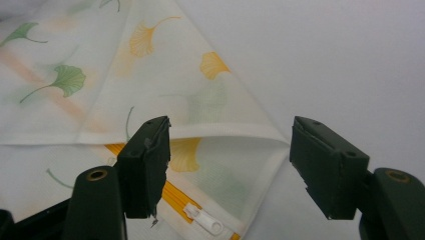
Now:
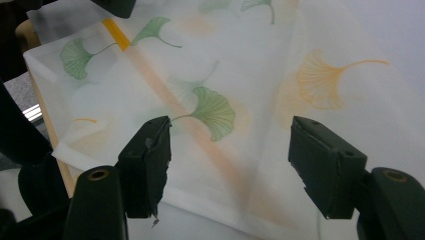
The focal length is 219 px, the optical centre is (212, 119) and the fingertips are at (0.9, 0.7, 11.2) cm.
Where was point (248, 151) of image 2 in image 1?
[91, 97]
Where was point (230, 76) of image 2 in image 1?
[85, 53]
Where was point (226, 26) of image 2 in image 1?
[86, 20]
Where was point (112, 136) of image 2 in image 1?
out of view
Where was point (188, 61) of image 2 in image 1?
[52, 50]
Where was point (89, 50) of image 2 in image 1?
out of view
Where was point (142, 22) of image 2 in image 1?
[11, 28]
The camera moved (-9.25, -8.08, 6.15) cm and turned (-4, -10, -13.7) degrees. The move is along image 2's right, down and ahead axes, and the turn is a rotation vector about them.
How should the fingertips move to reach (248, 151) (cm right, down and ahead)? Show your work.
Match in image 1: (91, 97)
Lens distortion: small
Without the rotation = (91, 97) rotated by (4, 10, 13.7) degrees = (145, 62)
Disparity in x = 145 - 248 = -103 px
Pixels from centre = 145 - 212 = -67 px
Depth = (focal length * move right - pixels from centre * move ahead) / disparity = (219 * (-9.25) - (-67) * 6.15) / (-103) = (-2025.75 - (-412.05)) / (-103) = -1613.7 / (-103) = 15.7 cm
Right of the camera = (x - centre x) * depth / focal length = (248 - 212) * 15.7 / 219 = 2.6 cm
Down from the camera = (y - centre y) * depth / focal length = (151 - 119) * 15.7 / 219 = 2.3 cm
From the fingertips = (right, down, depth) - fingertips = (2.6, 2.3, 15.7) - (0.9, 0.7, 11.2) = (1.7, 1.6, 4.5) cm
Would closing now pinch that exact spot? no
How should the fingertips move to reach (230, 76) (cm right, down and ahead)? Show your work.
Match in image 1: (85, 53)
Lens distortion: small
Without the rotation = (85, 53) rotated by (4, 10, 13.7) degrees = (148, 19)
Disparity in x = 148 - 230 = -82 px
Pixels from centre = 148 - 212 = -64 px
Depth = (focal length * move right - pixels from centre * move ahead) / disparity = (219 * (-9.25) - (-64) * 6.15) / (-82) = (-2025.75 - (-393.6)) / (-82) = -1632.15 / (-82) = 19.9 cm
Right of the camera = (x - centre x) * depth / focal length = (230 - 212) * 19.9 / 219 = 1.6 cm
Down from the camera = (y - centre y) * depth / focal length = (76 - 119) * 19.9 / 219 = -3.9 cm
From the fingertips = (right, down, depth) - fingertips = (1.6, -3.9, 19.9) - (0.9, 0.7, 11.2) = (0.7, -4.6, 8.7) cm
Would closing now pinch that exact spot? no
